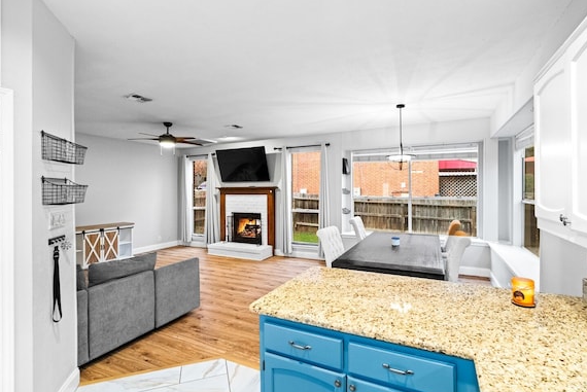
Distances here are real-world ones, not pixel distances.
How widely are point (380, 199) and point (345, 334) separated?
190 inches

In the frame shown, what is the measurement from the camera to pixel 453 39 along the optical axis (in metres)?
2.24

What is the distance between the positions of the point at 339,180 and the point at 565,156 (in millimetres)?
4788

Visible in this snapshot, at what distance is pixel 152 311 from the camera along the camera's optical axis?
10.2 feet

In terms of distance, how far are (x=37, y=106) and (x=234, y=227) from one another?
216 inches

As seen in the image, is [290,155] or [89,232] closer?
[89,232]

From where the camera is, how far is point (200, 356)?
2.69 meters

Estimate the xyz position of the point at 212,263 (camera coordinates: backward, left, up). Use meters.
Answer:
(-5.95, 1.57, -1.32)

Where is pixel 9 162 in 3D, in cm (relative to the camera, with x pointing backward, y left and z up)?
(-161, 148, 18)

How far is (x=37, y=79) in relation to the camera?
1.75 m

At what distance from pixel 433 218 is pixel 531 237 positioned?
1.58m

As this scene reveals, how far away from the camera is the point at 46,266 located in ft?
6.17

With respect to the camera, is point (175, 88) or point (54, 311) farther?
point (175, 88)

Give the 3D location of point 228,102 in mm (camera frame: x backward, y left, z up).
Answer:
(-3918, 841, 1215)

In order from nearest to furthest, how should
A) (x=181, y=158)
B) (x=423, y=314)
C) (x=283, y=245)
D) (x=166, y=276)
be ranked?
(x=423, y=314) < (x=166, y=276) < (x=283, y=245) < (x=181, y=158)

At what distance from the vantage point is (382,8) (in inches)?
73.1

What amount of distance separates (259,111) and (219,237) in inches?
151

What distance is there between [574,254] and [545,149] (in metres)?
0.85

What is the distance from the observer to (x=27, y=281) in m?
1.71

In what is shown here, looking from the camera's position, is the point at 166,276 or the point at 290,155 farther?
the point at 290,155

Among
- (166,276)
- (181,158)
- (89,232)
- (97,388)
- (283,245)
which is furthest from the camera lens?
(181,158)

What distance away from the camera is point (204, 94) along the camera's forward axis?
3581mm

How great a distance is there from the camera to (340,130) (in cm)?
570
